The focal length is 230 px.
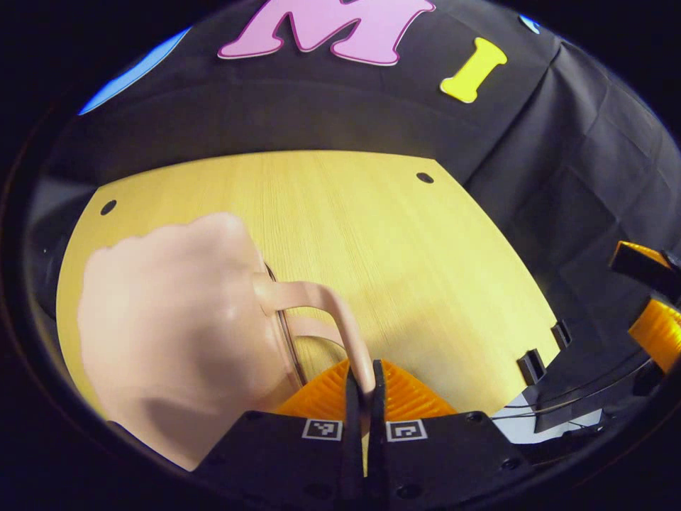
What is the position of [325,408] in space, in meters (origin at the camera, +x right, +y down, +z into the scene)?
(-0.009, 0.075, 0.077)

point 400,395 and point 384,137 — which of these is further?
point 384,137

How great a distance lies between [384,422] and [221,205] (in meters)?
0.389

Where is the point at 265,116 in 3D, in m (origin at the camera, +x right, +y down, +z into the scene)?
(-0.155, -0.306, 0.347)

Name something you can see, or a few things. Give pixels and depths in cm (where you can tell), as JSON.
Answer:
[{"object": "wooden table", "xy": [374, 234], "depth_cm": 36.5}, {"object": "small pale pink suitcase", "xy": [176, 319]}]

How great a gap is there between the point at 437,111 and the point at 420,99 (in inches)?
2.75

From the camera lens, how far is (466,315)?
299 millimetres

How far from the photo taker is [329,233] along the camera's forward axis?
13.68 inches

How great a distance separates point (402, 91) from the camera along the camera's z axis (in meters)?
0.356

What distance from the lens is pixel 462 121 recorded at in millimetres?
461

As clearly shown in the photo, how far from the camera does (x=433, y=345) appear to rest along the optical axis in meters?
0.260

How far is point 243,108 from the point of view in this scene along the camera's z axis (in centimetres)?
31.0

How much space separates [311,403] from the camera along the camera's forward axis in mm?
82

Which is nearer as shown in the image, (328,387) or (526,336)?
(328,387)

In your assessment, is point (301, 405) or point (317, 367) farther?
point (317, 367)

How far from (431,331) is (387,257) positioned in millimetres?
141

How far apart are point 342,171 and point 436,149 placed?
328 mm

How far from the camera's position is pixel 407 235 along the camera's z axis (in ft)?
1.248
